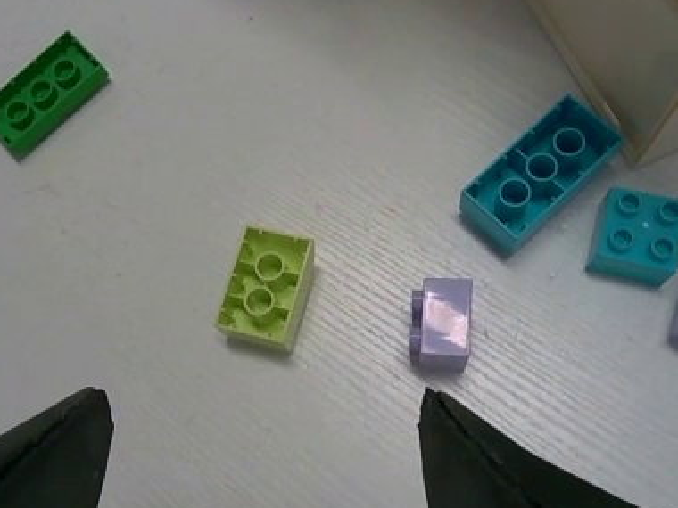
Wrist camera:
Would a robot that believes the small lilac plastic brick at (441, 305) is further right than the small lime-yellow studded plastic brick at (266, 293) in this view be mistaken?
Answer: no
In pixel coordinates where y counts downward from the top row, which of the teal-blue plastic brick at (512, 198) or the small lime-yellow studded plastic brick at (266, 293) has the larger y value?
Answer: the small lime-yellow studded plastic brick
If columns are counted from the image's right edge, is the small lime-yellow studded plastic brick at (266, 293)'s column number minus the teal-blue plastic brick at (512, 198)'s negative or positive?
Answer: positive
